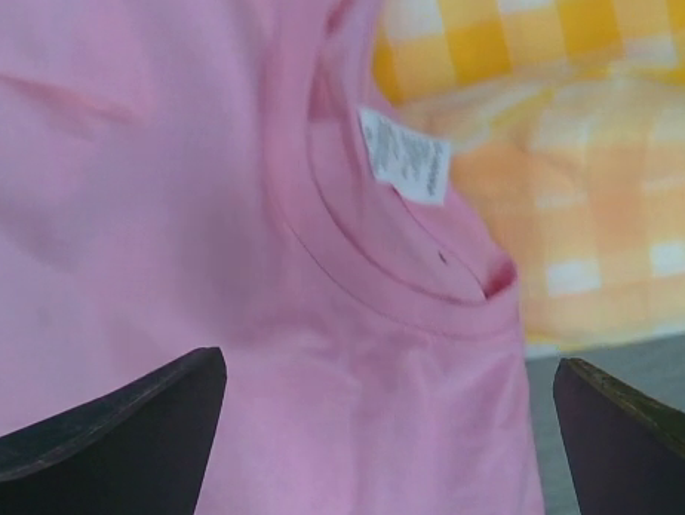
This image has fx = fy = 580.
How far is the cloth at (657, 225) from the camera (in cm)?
27.9
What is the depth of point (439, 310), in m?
0.266
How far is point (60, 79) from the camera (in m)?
0.254
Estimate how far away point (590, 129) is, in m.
0.273
